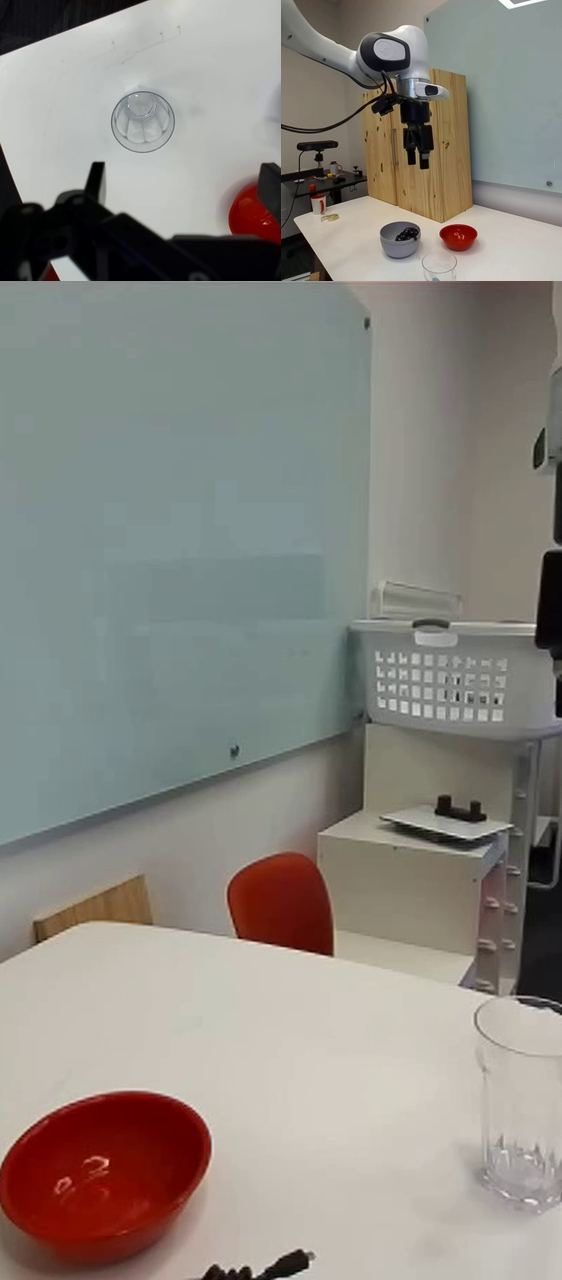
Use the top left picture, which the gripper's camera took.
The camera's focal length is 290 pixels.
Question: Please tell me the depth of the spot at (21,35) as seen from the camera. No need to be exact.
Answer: ~131 cm.

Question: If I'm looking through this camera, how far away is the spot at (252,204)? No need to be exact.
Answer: ~64 cm.

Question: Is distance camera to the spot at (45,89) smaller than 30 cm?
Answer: No.

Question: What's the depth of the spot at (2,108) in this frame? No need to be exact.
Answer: ~57 cm.

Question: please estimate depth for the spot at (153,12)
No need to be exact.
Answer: ~51 cm.

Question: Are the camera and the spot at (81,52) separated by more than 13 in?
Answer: Yes.

